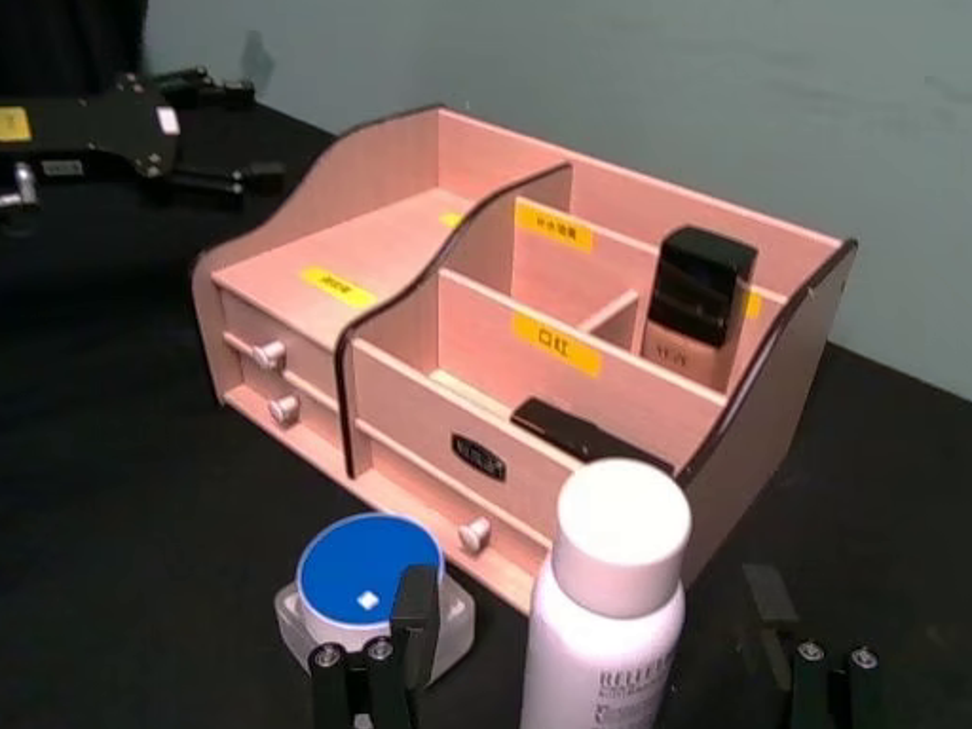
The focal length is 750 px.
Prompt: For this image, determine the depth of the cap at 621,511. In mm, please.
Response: 189 mm.

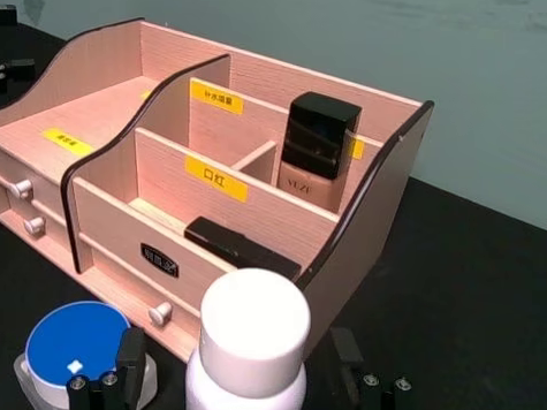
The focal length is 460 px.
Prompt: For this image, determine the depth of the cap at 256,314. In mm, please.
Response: 141 mm.

